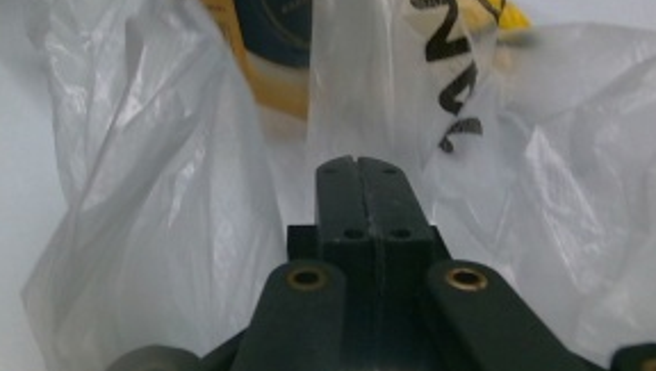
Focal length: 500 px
### Estimate depth: the bag @ [627, 158]. Tell me briefly.
From the viewpoint of this photo, the bag @ [627, 158] is 18.3 centimeters away.

### What's the spatial distance between point [46, 260] and the bag @ [627, 158]? Tell me briefly.
The 3D distance between point [46, 260] and the bag @ [627, 158] comes to 22.2 centimeters.

### Is point [527, 44] set back farther from the camera than point [224, 14]? Answer yes or no.
yes

### If you measured straight from point [308, 324] to point [19, 235] with a ruler, what would you get? Tell me briefly.
A string stretched from point [308, 324] to point [19, 235] would measure 18.7 centimeters.

### For this photo, is point [19, 235] or point [226, 17] closer to the camera? Tell me briefly.
Between point [19, 235] and point [226, 17], the lens is nearest to point [226, 17].

### Find the distance between point [224, 14] and point [597, 210]. Tell me briefly.
Going straight from point [224, 14] to point [597, 210] covers 14.7 centimeters.

